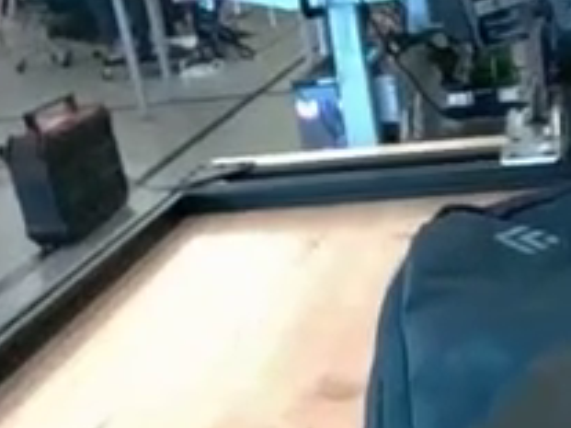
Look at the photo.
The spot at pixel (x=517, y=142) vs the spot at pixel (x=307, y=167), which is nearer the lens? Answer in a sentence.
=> I'd say the spot at pixel (x=517, y=142).
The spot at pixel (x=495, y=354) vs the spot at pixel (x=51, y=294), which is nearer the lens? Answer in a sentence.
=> I'd say the spot at pixel (x=495, y=354).
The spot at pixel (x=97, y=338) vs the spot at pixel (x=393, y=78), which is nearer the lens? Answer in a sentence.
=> I'd say the spot at pixel (x=97, y=338).
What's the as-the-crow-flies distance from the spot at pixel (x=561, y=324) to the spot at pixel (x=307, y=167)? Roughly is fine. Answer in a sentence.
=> It comes to 560mm.
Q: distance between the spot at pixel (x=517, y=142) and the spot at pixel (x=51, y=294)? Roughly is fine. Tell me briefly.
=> Roughly 367mm in a straight line.
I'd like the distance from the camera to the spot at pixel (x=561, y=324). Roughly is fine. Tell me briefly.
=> 293mm, roughly.
